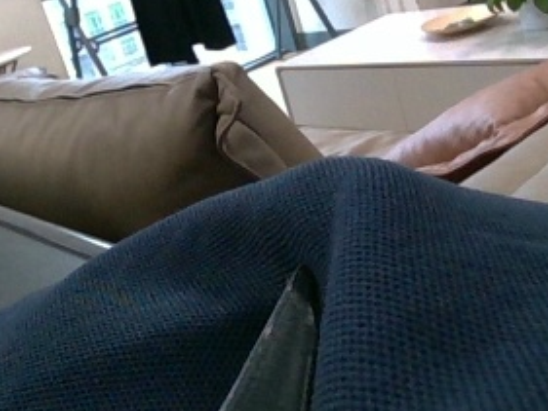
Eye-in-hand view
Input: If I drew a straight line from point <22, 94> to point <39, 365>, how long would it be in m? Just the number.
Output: 0.891
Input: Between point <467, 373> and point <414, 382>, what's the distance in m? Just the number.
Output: 0.005
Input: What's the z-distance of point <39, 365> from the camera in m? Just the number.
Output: 0.110
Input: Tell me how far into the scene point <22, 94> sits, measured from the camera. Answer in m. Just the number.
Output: 0.942
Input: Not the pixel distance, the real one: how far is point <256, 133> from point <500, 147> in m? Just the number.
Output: 0.357
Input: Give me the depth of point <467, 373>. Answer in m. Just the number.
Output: 0.074
